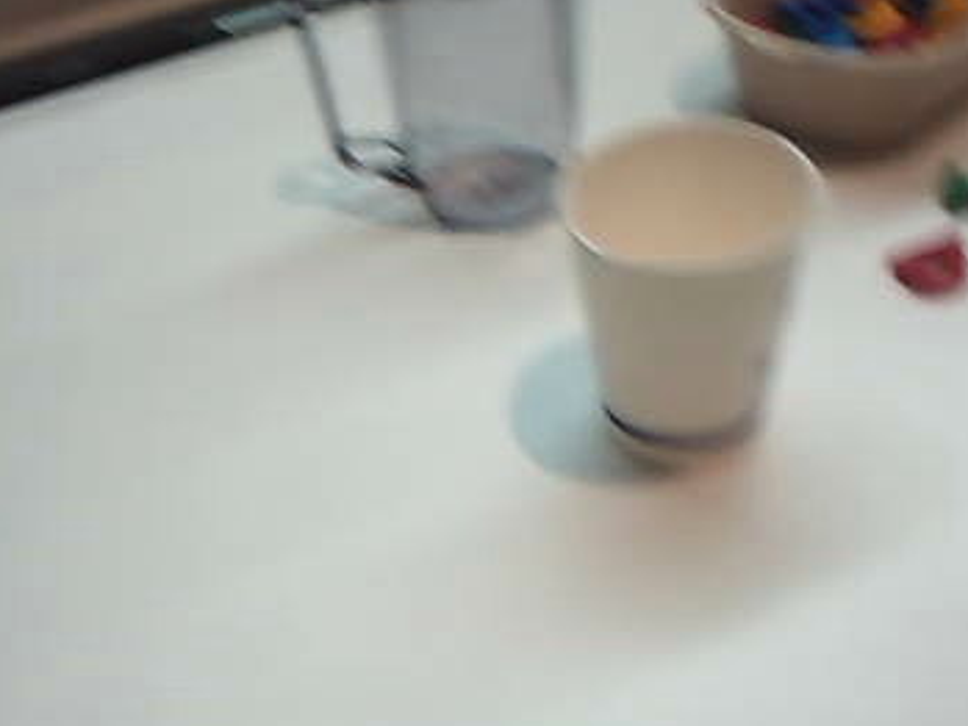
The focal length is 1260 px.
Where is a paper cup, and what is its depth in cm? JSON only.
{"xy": [692, 214], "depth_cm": 39.7}
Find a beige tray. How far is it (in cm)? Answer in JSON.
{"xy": [844, 98], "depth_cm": 48.9}
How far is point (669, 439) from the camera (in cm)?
38.6
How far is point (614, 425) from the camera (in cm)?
40.1
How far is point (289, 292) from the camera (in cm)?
48.6
